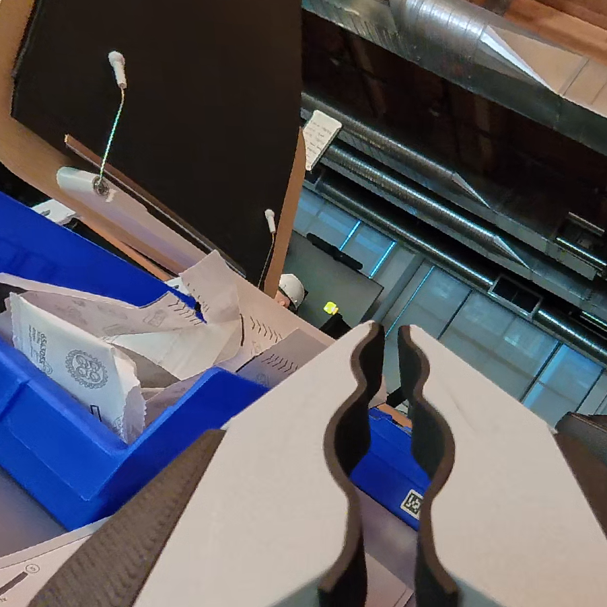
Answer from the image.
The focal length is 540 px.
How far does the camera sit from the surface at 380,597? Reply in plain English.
Approximately 381 mm.

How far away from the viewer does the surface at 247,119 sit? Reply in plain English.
Its depth is about 573 mm.

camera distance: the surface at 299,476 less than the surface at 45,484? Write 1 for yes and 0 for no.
1

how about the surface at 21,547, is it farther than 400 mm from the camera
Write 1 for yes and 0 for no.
0

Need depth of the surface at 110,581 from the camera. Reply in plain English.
71 mm or so.

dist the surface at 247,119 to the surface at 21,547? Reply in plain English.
Best guess: 440 mm.

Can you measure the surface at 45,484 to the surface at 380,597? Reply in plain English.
Estimated: 254 mm.

